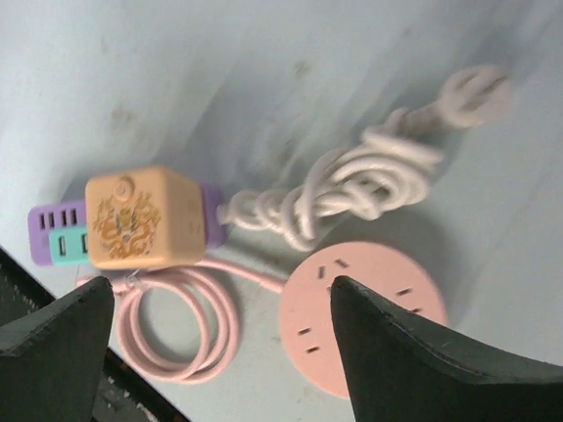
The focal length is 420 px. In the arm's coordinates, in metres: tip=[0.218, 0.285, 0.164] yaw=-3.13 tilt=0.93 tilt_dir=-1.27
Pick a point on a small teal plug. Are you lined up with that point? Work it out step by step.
Small teal plug: at (67, 239)
Spot straight below the gripper: (303, 258)
Gap right in the image ≈ -0.140 m
Gap up in the image ≈ 0.016 m
Image right, in the arm's axes = (cos(yaw), sin(yaw)) = (cos(-3.13), sin(-3.13)) = (-1.000, -0.012)
Image up, in the arm's axes = (-sin(yaw), cos(yaw)) = (0.012, -1.000)
Move = gap right × image right + gap up × image up = -0.140 × (-1.000, -0.012) + 0.016 × (0.012, -1.000) = (0.140, -0.014) m
Target = tip + move = (0.218, 0.285) + (0.140, -0.014) = (0.358, 0.271) m
Length of the move = √(0.140² + (-0.014)²) = 0.141 m
Lined up (within 0.02 m)? 0.141 ≥ 0.02, so no
